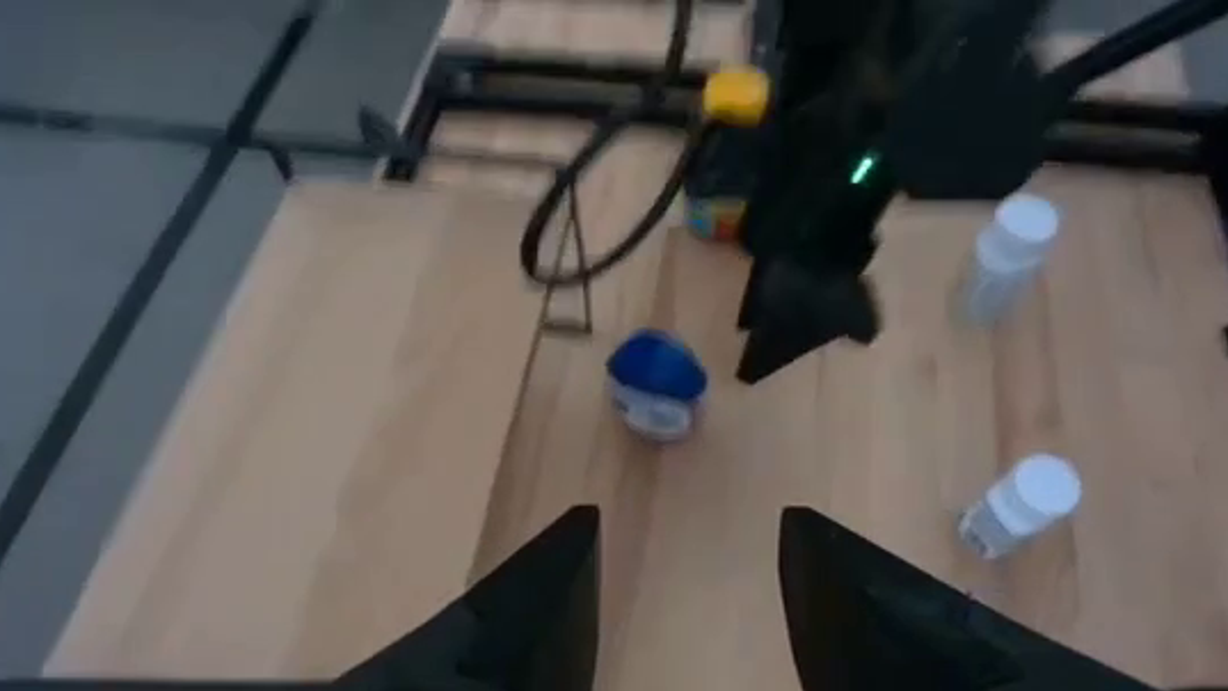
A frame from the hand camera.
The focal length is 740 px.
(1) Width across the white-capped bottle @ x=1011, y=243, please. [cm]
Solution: About 4.7 cm.
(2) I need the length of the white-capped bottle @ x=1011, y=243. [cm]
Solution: About 10.2 cm.
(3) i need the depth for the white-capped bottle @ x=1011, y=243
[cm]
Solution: About 53.2 cm.
